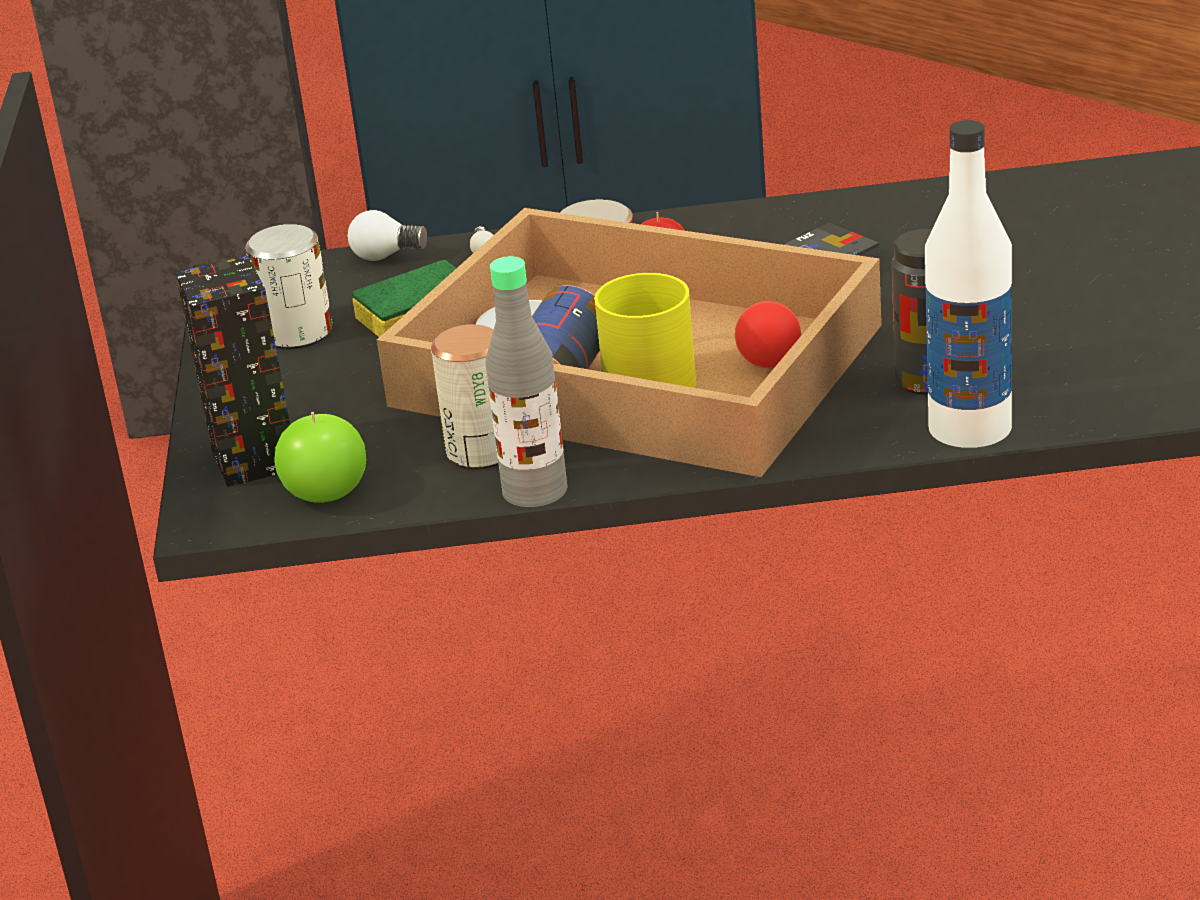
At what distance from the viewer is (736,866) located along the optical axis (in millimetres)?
3107

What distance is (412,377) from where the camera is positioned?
230.8 centimetres

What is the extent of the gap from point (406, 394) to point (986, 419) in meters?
0.561

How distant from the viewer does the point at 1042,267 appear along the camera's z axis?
246.8 centimetres

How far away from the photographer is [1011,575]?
3607mm

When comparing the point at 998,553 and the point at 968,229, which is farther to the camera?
the point at 998,553

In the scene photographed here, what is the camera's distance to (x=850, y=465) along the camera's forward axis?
7.137 ft

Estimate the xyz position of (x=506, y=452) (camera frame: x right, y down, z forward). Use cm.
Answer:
(-8.4, 0.2, 214.2)

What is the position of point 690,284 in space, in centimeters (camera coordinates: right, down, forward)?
(9.3, -17.0, 246.2)

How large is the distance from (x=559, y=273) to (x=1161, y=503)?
60.59 inches

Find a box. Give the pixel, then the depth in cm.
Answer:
(235, 366), 218.3 cm

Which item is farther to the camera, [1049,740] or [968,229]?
[1049,740]

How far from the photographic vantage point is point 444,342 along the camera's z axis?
7.179 ft

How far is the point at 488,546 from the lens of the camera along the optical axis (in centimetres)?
380.4

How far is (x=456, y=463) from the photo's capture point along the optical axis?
2.230 m

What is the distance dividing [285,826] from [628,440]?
1.246m

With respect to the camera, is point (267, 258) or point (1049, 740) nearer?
point (267, 258)

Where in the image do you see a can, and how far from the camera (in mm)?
(465,395), 2182 mm

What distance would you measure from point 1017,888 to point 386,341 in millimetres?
1224
